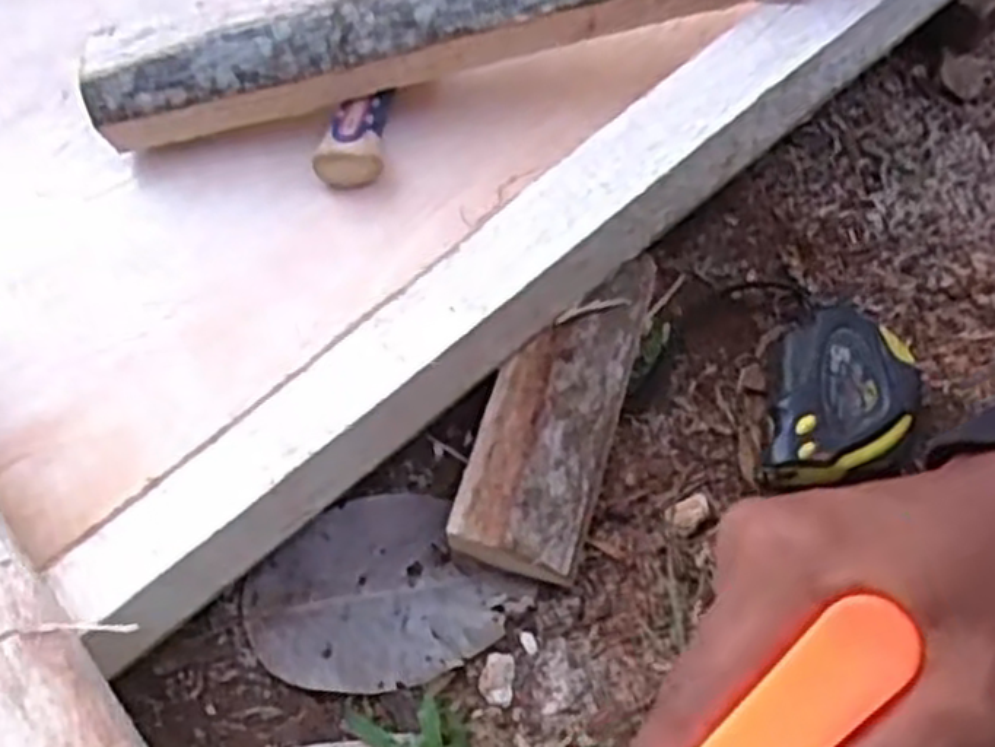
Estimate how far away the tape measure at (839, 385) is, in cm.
49.3
